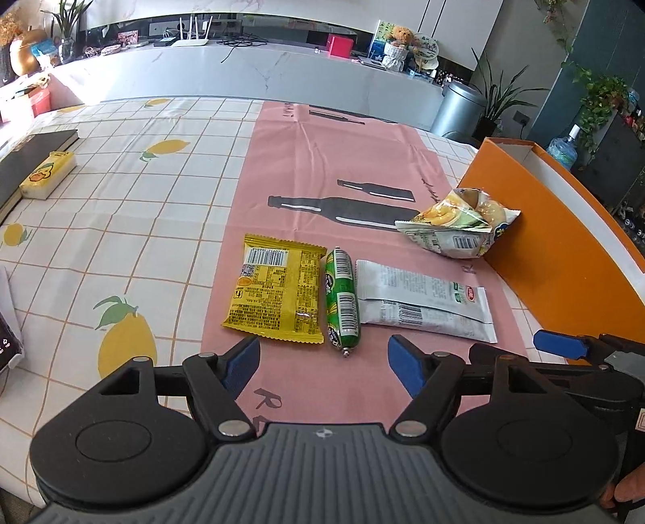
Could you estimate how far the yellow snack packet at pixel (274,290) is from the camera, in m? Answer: 0.220 m.
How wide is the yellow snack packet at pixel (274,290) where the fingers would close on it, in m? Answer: 0.063 m.
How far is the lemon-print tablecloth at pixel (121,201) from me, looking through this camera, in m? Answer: 0.258 m.
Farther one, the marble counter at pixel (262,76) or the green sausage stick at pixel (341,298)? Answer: The marble counter.
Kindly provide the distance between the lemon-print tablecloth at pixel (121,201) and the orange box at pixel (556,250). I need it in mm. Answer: 456 mm.
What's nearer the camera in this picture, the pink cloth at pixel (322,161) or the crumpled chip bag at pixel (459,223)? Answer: The crumpled chip bag.
